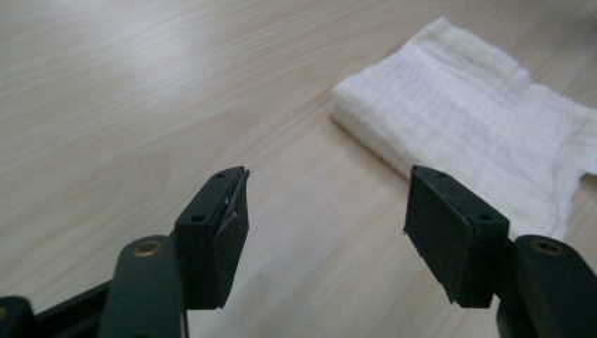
distance from camera to the cloth at 478,134: 0.21m.
point 230,100 camera distance: 0.21m.
point 90,93 depth from viewpoint: 0.20m.
lens-to-point 321,218 distance: 0.17m.
d_depth(point 483,65, point 456,196): 0.16m.
camera depth of point 483,258: 0.07m.
